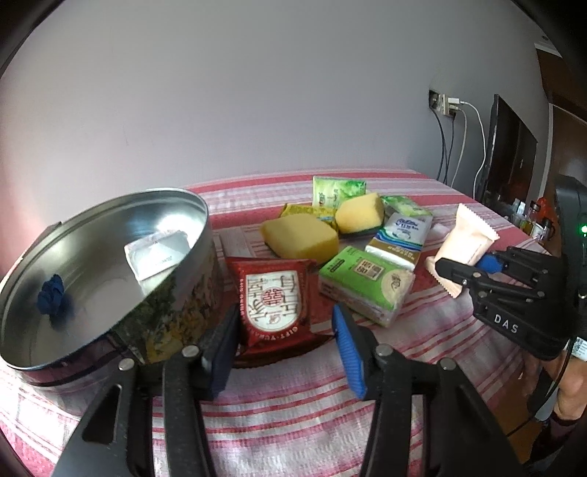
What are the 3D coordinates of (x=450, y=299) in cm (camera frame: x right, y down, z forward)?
(14.8, 4.3, 16.2)

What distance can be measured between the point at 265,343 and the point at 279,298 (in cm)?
2.2

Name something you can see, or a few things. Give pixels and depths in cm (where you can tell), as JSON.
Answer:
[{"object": "blue scrap", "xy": [53, 299]}, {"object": "red snack packet", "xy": [273, 294], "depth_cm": 10.2}, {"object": "round metal tin", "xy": [176, 294], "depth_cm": 10.7}, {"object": "white sachet", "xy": [156, 250], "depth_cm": 18.2}]

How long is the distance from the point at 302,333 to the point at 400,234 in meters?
0.169

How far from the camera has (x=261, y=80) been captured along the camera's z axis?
1.237 ft

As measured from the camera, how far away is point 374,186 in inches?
16.87

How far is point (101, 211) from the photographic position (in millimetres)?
210

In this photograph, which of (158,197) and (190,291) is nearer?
(190,291)

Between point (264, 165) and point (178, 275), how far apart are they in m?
0.441

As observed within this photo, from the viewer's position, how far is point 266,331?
9.4cm

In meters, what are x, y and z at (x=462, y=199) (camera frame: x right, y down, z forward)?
(0.410, -0.120, 0.397)

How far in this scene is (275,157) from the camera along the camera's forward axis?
49.3 centimetres

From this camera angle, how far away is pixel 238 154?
46.2cm

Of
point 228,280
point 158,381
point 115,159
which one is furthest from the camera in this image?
point 115,159

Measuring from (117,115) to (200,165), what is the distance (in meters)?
0.238

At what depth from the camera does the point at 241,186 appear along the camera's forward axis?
425 millimetres

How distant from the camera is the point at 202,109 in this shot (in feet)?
1.242

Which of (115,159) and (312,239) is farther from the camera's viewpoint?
(115,159)
